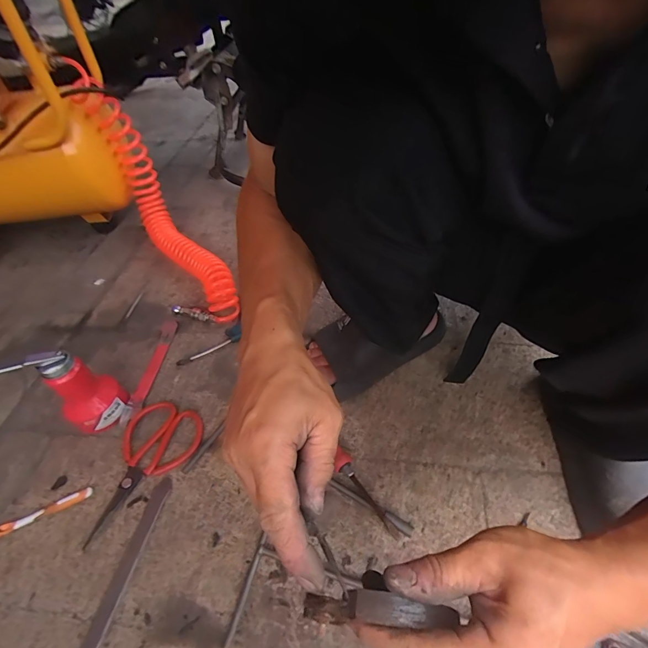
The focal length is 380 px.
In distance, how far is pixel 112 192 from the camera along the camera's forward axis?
2.721ft

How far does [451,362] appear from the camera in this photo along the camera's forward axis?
1.893ft

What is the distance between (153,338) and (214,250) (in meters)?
0.260

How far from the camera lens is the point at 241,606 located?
396 millimetres

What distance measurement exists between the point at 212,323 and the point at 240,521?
12.95 inches

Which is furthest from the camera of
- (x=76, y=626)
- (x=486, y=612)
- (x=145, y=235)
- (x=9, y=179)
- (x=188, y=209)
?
(x=188, y=209)

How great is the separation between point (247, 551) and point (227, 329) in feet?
1.111

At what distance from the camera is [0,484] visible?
49.3cm

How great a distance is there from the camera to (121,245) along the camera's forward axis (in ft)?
2.652

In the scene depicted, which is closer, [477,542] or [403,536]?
[477,542]

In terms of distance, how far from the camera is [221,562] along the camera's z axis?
424 millimetres

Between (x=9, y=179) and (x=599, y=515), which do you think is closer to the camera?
(x=599, y=515)

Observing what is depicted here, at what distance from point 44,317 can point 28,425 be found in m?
0.216

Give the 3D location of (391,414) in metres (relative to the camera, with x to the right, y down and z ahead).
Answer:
(0.095, 0.128, 0.530)

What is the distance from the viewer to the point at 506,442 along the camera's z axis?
1.610 feet

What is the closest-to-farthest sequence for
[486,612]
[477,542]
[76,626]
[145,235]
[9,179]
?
[486,612] < [477,542] < [76,626] < [9,179] < [145,235]

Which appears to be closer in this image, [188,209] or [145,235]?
[145,235]

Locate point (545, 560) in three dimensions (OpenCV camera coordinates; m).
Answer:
(0.116, 0.124, 0.198)

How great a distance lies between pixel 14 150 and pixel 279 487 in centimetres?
74.3

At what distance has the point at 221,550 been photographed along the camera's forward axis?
1.416 ft

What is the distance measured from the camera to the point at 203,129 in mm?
1248

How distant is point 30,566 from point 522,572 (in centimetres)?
52.1

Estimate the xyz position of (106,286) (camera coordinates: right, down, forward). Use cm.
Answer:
(-42.4, -7.3, 73.4)
